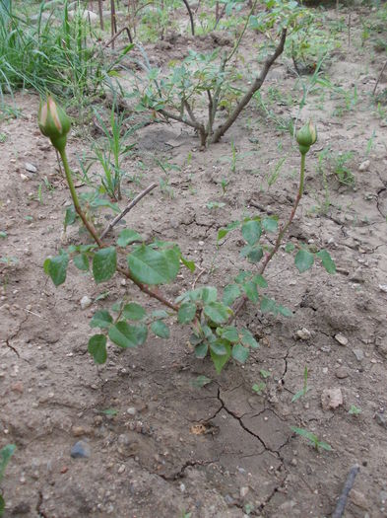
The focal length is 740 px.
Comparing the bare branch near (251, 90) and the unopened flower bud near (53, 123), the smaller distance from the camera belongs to the unopened flower bud.
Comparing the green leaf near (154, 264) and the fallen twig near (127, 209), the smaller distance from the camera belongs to the green leaf.
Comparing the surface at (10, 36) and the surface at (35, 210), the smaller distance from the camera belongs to the surface at (35, 210).
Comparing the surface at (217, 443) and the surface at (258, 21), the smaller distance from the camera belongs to the surface at (217, 443).
